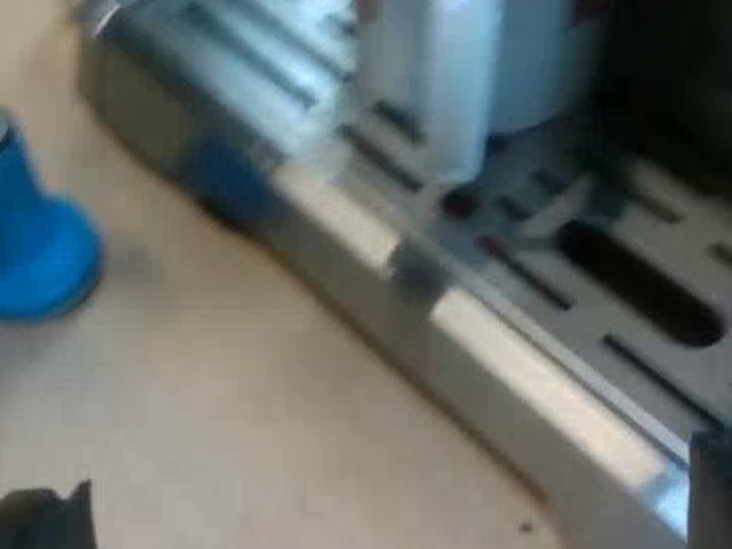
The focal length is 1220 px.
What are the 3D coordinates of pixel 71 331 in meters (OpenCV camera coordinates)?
(-0.098, 0.019, 0.406)

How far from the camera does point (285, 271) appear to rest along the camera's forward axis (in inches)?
16.60

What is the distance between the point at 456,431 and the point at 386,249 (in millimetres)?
65

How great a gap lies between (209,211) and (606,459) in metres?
0.18

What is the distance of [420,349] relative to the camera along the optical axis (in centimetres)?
36.1

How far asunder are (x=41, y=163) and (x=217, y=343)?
0.11 metres

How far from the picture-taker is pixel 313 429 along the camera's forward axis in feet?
1.26

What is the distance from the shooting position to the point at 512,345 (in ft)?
1.11

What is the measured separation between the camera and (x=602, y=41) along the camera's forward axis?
389mm

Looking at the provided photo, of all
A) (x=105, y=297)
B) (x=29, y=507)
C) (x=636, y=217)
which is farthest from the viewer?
(x=105, y=297)

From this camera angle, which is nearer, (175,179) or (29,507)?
(29,507)

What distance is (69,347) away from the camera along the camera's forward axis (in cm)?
40.2

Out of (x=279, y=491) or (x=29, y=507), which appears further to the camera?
(x=279, y=491)

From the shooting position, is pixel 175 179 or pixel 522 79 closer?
pixel 522 79

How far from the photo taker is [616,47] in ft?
1.33

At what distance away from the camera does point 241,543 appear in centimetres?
36.1

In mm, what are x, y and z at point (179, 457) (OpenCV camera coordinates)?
(-58, 57, 378)

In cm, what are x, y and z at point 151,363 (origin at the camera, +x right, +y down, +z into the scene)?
(-7.0, 2.9, 39.9)

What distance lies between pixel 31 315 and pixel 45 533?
0.31 meters

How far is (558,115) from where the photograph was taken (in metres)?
0.39

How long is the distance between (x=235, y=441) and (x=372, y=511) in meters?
0.05

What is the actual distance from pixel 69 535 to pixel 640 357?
0.25 metres

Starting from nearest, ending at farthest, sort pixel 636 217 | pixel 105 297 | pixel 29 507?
pixel 29 507 → pixel 636 217 → pixel 105 297
